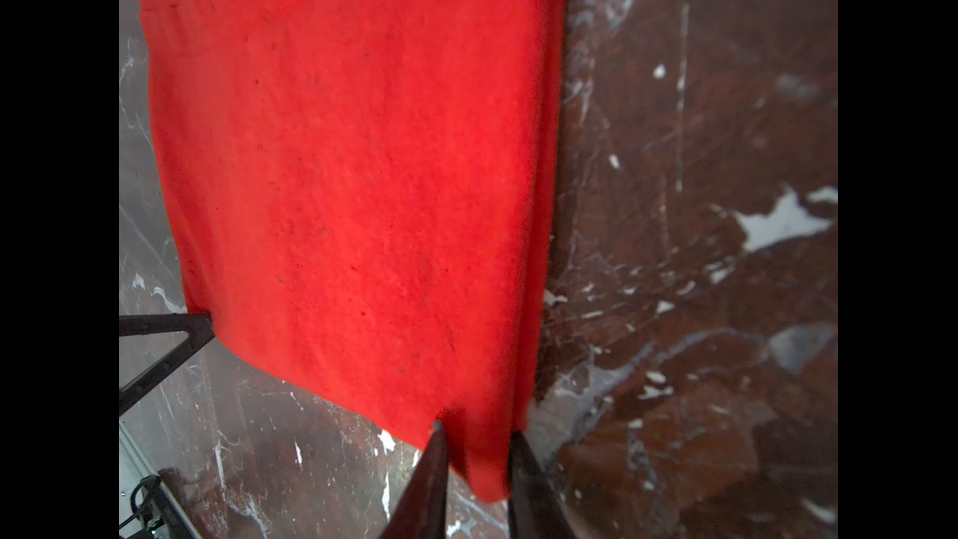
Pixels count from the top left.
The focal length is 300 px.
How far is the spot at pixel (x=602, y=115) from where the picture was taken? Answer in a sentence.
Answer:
The z-distance from the camera to the spot at pixel (x=602, y=115) is 0.073 metres.
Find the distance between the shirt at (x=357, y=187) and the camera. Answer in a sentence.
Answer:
From where the picture was taken, the shirt at (x=357, y=187) is about 0.104 metres away.
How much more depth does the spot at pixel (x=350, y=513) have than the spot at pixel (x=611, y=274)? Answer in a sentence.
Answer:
Along the optical axis, the spot at pixel (x=350, y=513) is offset behind the spot at pixel (x=611, y=274) by 0.075 metres.
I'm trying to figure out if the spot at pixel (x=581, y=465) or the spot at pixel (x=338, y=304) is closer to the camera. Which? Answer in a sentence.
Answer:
Of the spot at pixel (x=581, y=465) and the spot at pixel (x=338, y=304), the one in front from the camera's view is the spot at pixel (x=581, y=465).
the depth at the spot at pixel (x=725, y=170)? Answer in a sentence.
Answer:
Relative to the camera, the spot at pixel (x=725, y=170) sits at a depth of 0.063 metres.
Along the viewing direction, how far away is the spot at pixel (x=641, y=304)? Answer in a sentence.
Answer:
The z-distance from the camera to the spot at pixel (x=641, y=304) is 0.074 metres.
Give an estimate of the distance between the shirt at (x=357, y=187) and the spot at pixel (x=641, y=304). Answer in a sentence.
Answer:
The direct distance between the shirt at (x=357, y=187) and the spot at pixel (x=641, y=304) works out to 0.093 metres.
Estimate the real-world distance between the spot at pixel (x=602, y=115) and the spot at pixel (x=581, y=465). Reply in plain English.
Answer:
Straight-line distance, the spot at pixel (x=602, y=115) to the spot at pixel (x=581, y=465): 0.087 metres.
